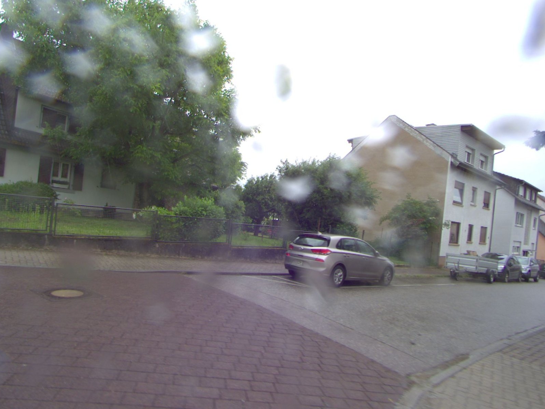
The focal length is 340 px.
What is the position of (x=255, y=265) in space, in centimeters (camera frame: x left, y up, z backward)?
(55, -194, -1104)

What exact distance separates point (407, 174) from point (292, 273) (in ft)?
57.7

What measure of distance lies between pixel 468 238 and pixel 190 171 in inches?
821

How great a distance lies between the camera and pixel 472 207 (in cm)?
2576

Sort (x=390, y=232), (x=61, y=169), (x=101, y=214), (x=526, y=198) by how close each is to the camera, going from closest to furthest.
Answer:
(x=61, y=169) < (x=101, y=214) < (x=390, y=232) < (x=526, y=198)

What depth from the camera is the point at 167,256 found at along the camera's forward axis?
32.3ft

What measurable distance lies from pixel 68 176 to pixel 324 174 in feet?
45.6

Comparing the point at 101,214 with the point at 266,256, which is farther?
the point at 101,214

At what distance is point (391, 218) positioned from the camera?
73.0ft

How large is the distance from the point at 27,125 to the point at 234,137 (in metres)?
10.3

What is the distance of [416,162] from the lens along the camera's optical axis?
80.4 feet

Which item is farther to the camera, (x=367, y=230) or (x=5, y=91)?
(x=367, y=230)

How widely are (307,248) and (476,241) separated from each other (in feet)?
74.9

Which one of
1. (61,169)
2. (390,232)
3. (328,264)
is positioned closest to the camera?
(328,264)

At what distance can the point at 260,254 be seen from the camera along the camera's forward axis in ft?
40.9

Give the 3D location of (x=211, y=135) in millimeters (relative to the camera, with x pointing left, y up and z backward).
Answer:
(3078, 3357, -16989)

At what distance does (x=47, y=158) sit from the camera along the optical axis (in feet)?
55.6

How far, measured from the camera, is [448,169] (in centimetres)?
2278

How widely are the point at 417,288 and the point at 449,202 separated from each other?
13.9 m

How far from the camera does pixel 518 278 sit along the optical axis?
845 inches

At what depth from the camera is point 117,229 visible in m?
13.1

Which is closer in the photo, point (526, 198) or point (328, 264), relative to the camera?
point (328, 264)

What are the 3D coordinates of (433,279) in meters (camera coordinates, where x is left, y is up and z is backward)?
(-7.61, -3.41, -16.01)
